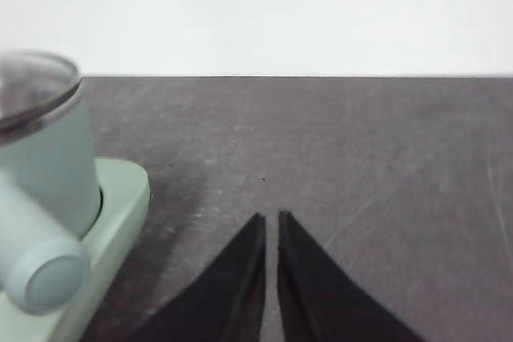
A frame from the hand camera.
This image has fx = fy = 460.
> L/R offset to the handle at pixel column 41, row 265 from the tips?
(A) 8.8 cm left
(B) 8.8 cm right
A
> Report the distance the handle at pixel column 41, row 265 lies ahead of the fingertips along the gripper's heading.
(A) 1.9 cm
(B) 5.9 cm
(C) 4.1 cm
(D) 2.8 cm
C
